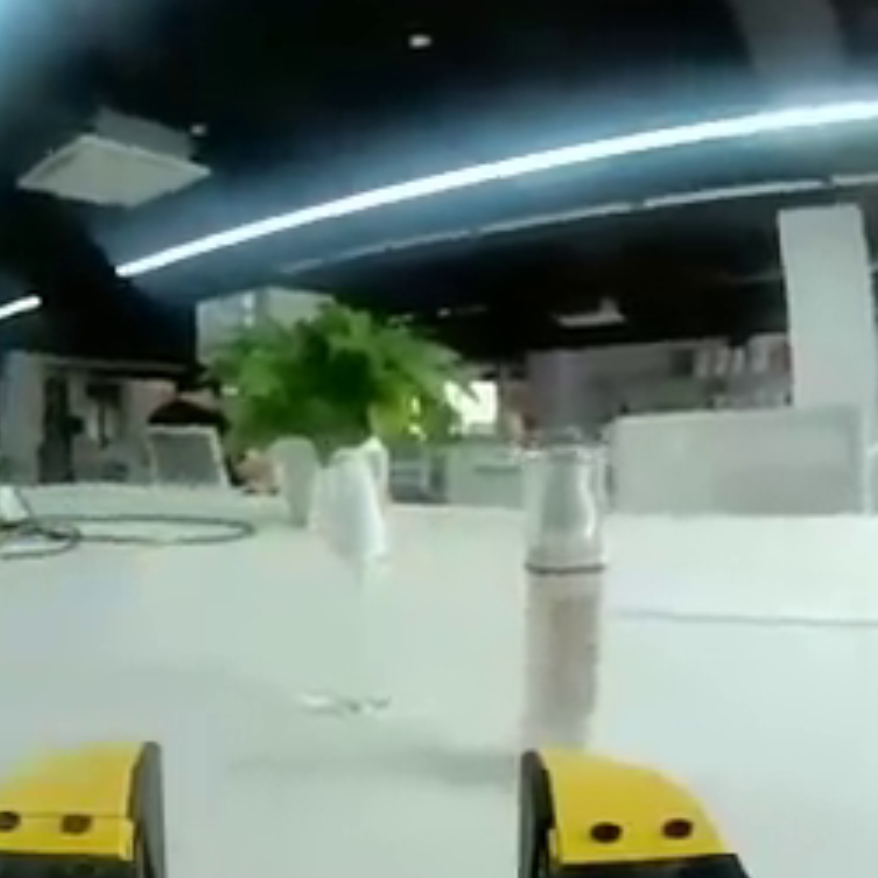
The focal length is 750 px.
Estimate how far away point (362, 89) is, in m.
3.471
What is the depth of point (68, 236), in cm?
476.1
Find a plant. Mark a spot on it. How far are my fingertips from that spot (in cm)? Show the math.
Where the fingertips would meet: pixel (425, 704), depth ≈ 12.8 cm
Plant: pixel (344, 376), depth ≈ 96.8 cm
Forward = object depth − fingertip depth = 96.8 − 12.8 = 84.0 cm
Right of the fingertips ≈ -3.6 cm
Down from the fingertips ≈ -8.8 cm
Total distance = √(forward² + right² + down²) = √(84.0² + (-3.6)² + (-8.8)²) = 84.5 cm
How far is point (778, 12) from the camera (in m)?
2.578
